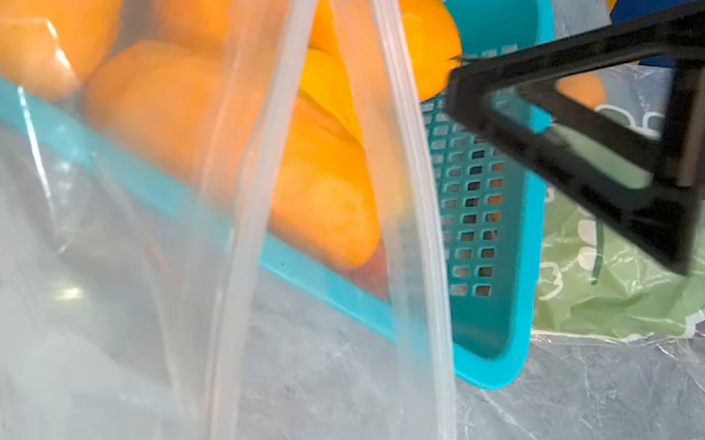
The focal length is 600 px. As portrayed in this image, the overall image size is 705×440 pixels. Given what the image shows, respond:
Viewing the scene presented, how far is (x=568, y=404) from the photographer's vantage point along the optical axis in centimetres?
53.6

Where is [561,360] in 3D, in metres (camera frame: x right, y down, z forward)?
(0.157, 0.100, 0.540)

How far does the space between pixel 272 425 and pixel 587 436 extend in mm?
297

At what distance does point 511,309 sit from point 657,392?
35.2cm

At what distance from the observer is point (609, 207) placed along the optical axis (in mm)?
185

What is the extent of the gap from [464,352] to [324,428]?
115 millimetres

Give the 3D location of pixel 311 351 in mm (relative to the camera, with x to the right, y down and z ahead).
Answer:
(-29, 73, 380)

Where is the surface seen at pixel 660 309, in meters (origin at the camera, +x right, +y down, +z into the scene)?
(0.191, 0.049, 0.448)

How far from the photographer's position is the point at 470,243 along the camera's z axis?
0.372 meters

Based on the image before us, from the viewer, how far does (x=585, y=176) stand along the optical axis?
186mm

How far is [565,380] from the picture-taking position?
1.771 ft

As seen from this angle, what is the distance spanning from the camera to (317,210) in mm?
283

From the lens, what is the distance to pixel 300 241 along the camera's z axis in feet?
0.931

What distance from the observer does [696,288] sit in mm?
446

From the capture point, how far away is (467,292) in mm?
358
